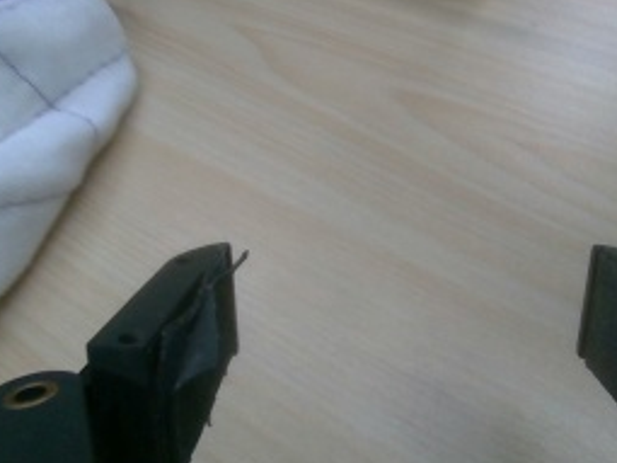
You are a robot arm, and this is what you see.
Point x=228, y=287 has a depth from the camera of 3.7 inches.
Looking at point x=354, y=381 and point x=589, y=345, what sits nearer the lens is point x=589, y=345.
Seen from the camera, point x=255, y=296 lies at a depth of 6.3 inches.
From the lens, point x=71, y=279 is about 6.8 inches away.
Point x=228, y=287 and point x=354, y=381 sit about 2.4 inches from each other.
